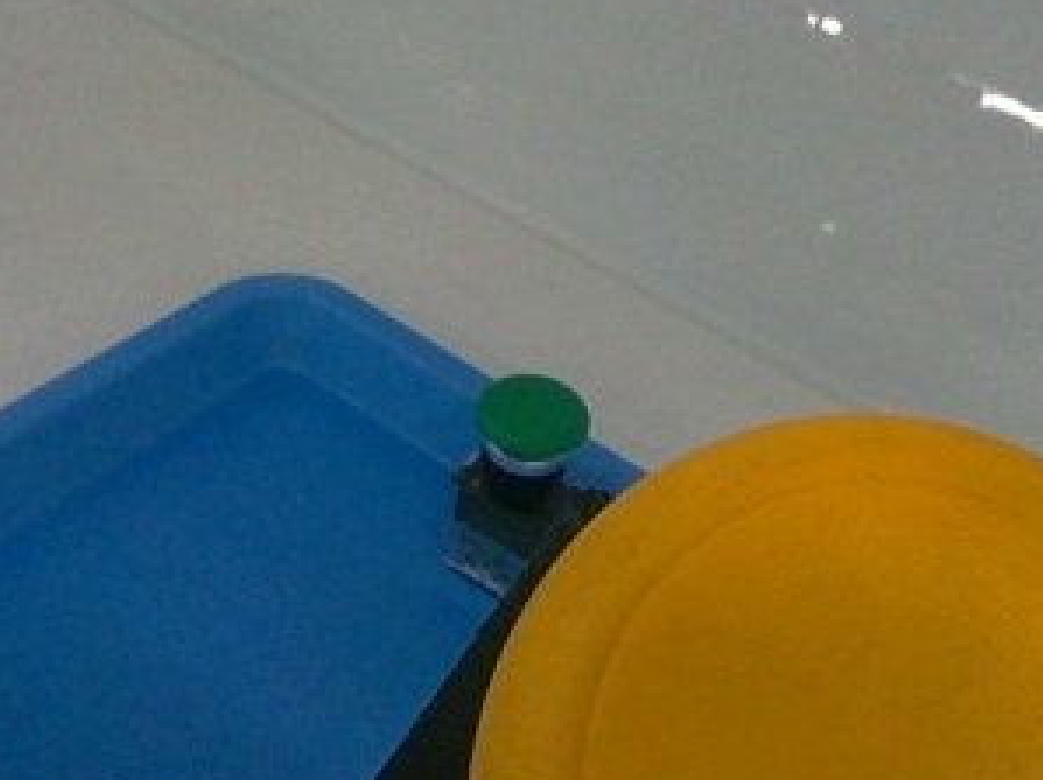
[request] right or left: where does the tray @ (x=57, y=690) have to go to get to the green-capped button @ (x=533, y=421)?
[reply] right
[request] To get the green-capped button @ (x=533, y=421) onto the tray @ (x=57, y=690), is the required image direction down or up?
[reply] down
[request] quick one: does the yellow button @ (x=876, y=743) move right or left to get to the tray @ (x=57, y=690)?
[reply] left
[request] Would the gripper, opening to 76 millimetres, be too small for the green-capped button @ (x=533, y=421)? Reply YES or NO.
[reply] NO
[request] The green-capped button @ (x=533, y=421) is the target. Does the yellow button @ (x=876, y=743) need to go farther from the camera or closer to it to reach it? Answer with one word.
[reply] farther
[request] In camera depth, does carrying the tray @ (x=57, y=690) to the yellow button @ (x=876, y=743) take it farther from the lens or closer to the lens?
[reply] closer
